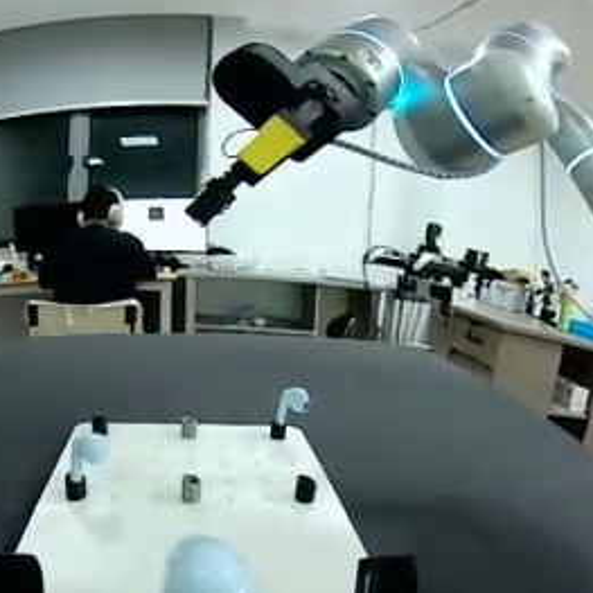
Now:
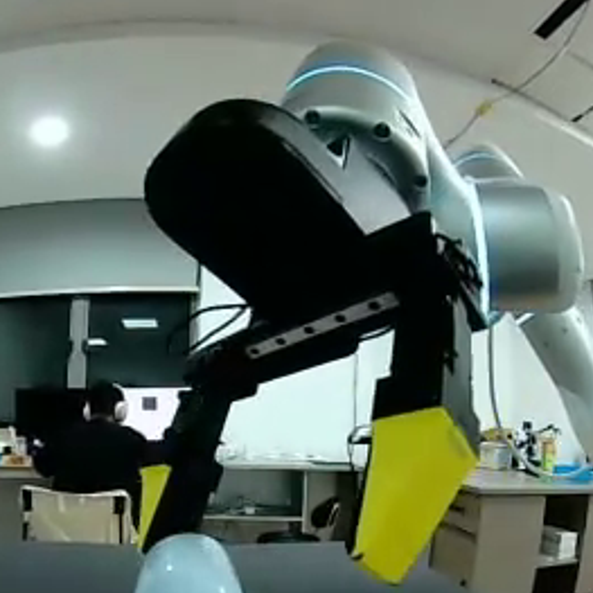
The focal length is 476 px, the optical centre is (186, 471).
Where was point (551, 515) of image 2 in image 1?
[566, 366]
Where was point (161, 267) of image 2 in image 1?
[167, 79]
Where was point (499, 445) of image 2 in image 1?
[515, 287]
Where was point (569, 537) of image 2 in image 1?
[581, 392]
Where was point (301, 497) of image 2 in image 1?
[312, 311]
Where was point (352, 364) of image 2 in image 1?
[369, 185]
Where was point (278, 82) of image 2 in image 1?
out of view
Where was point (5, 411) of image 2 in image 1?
[3, 230]
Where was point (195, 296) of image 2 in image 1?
[203, 111]
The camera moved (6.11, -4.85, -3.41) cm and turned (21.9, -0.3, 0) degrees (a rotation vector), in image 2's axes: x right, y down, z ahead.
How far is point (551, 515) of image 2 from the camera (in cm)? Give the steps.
In image 1: (566, 366)
Lens distortion: too large to triangulate
Depth ≈ 174.4 cm
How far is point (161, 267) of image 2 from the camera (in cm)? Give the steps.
In image 1: (167, 79)
Lens distortion: too large to triangulate
Depth ≈ 282.8 cm
